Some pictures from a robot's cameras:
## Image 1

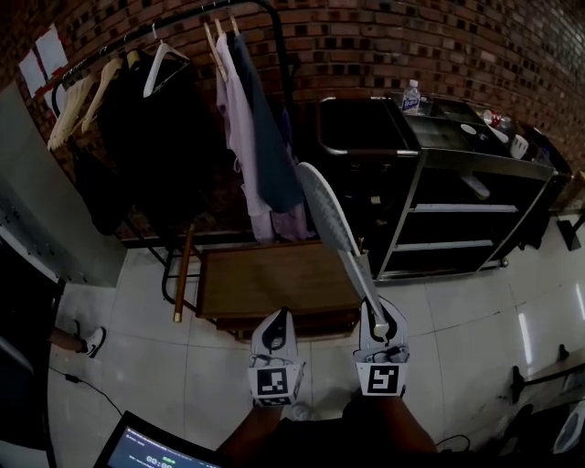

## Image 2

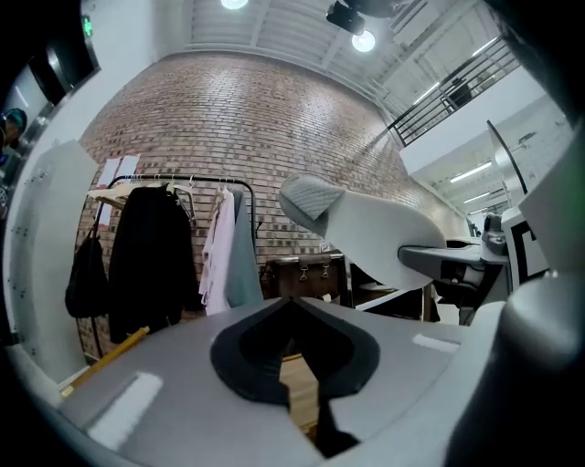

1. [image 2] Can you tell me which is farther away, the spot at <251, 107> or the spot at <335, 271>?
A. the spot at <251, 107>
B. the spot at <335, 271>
A
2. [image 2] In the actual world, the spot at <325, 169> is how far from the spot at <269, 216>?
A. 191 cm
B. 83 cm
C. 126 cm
B
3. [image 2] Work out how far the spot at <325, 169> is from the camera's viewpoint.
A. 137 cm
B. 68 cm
A
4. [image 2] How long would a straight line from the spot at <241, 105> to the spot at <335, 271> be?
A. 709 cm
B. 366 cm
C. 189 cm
C
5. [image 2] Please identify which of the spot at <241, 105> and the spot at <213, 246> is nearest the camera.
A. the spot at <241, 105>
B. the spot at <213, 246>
B
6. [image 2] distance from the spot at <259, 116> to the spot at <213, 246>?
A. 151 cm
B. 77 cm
A
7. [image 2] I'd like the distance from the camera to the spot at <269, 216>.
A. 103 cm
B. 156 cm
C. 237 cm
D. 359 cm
A
